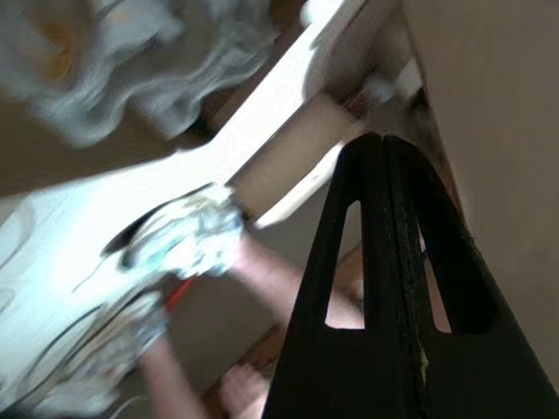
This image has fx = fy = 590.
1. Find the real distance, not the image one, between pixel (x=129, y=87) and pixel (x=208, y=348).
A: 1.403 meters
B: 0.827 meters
A
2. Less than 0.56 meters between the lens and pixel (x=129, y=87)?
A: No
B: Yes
B
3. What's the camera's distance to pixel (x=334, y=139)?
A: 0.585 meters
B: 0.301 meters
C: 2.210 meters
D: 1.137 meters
D
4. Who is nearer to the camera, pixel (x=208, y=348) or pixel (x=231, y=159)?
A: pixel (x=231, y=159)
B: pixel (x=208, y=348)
A
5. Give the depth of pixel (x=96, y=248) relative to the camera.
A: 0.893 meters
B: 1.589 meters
A
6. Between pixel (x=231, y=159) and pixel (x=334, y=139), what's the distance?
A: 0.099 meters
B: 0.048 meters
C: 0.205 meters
C
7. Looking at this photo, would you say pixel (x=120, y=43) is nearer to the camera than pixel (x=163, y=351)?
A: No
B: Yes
B
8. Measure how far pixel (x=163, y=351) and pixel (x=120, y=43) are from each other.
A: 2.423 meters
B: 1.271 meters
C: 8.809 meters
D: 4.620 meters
B
